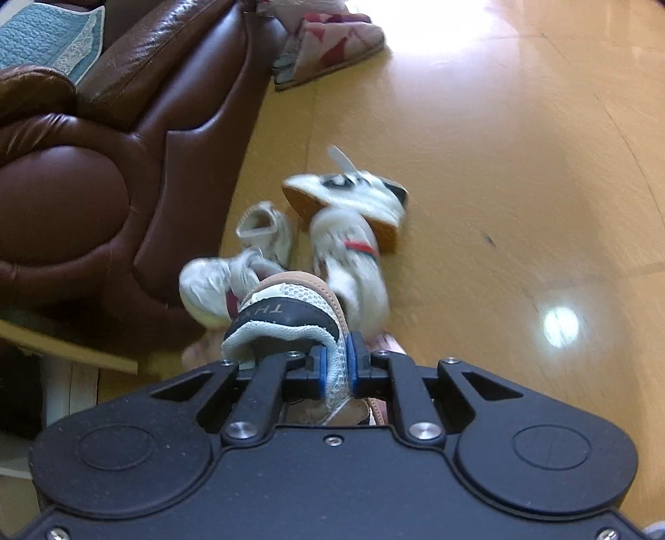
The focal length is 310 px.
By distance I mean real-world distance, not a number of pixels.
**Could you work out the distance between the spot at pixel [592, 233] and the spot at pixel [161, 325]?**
53 centimetres

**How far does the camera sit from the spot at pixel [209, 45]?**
41 centimetres

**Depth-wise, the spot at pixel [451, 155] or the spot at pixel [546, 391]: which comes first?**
the spot at pixel [546, 391]

